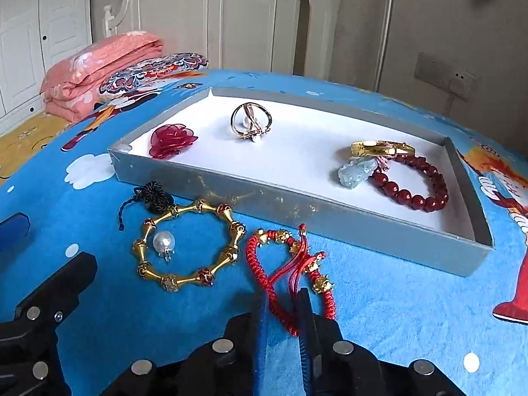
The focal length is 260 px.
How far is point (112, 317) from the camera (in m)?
0.117
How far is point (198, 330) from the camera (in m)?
0.120
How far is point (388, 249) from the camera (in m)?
0.153
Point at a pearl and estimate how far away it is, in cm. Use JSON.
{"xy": [163, 241], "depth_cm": 14.3}
